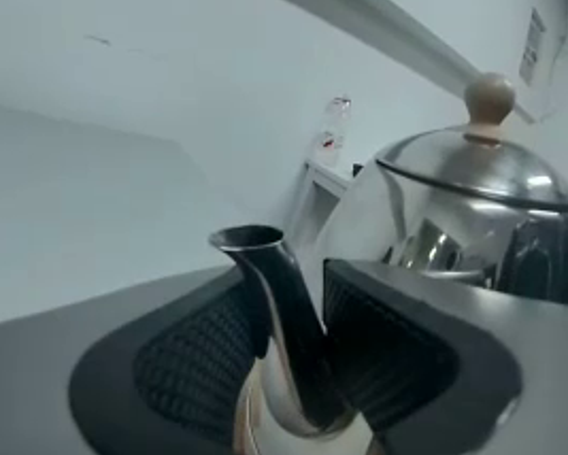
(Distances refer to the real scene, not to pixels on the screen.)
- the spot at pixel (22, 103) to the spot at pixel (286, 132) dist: 884 millimeters
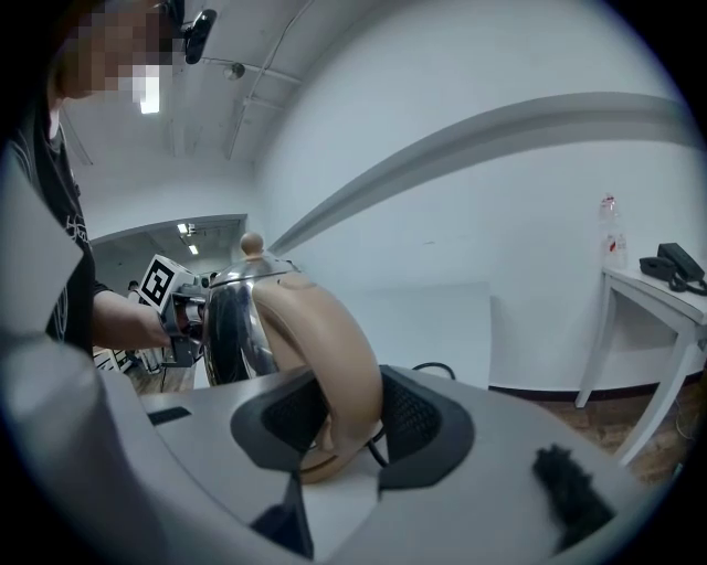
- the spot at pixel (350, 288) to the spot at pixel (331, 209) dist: 685 millimeters
